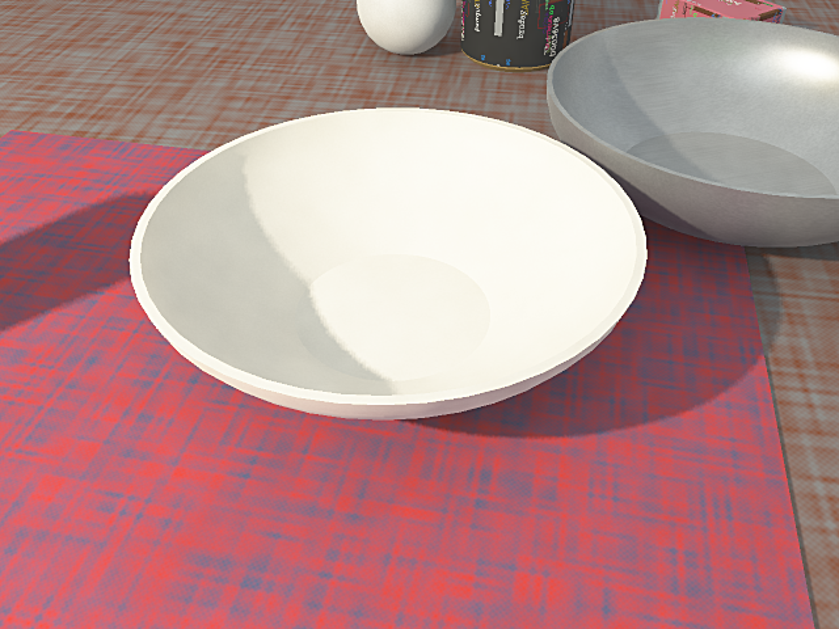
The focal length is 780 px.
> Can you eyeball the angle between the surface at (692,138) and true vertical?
89°
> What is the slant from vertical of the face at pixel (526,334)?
58°
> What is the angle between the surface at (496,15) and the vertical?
0°
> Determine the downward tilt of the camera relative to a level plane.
41°
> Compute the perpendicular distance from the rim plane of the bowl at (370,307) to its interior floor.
45 mm
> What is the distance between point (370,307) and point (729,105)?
257 mm
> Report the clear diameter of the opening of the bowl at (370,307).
182 mm
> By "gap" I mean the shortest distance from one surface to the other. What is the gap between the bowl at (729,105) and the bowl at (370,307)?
6 mm
